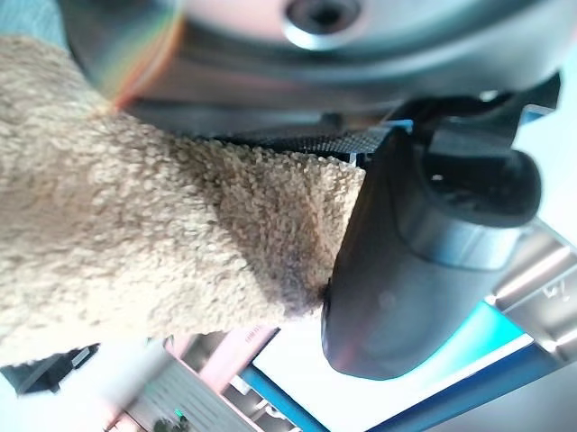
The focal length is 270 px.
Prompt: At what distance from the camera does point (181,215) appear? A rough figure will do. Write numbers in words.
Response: Seven centimetres

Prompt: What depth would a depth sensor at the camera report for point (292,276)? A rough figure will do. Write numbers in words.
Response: Eight centimetres

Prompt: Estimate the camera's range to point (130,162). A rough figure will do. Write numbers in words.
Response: Seven centimetres

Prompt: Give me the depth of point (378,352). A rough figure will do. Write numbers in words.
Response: Eight centimetres

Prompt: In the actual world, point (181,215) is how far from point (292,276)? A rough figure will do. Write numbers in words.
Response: Four centimetres

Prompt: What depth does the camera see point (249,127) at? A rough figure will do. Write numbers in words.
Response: Seven centimetres

